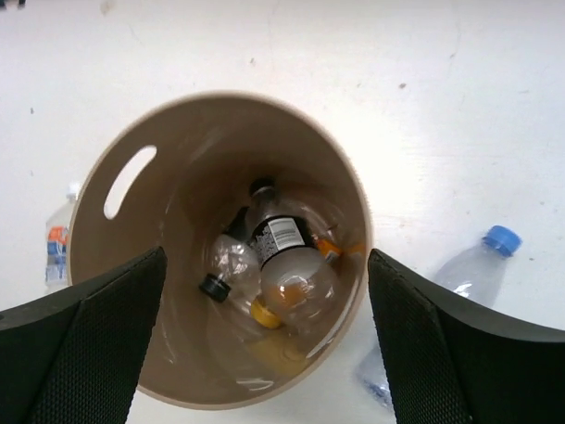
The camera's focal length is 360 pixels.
Q1. Please report the distance between the lens and the point at (382, 54). Roughly is fine. Tell me briefly.
A1. That's 48 cm.

Q2. Measure the straight-line distance from the point at (94, 232) to the point at (284, 202). Roughly is fine. Tell me briefly.
A2. Estimated: 19 cm.

Q3. What's nearer the camera in this picture, the point at (284, 202) or the point at (384, 169)? Tell me briefly.
A3. Going with the point at (284, 202).

Q4. I'd like the distance from the camera to the point at (332, 13). Roughly is fine. Tell me briefly.
A4. Depth: 51 cm.

Q5. I need to know which of the point at (137, 265) and the point at (94, 232) is farther from the camera. Tell me briefly.
A5. The point at (94, 232) is deeper.

Q6. Quick one: depth of the point at (28, 255)? Roughly is fine. Tell me briefly.
A6. 51 cm from the camera.

